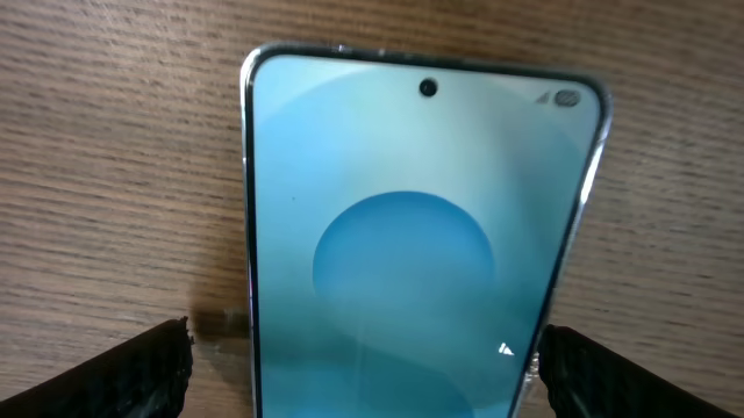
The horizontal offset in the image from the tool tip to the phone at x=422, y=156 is 11 millimeters right.
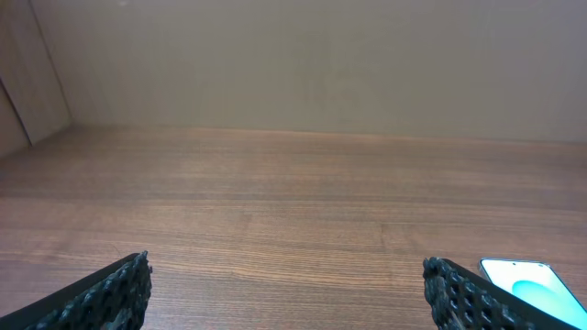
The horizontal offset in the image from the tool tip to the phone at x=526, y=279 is 234 millimeters right.
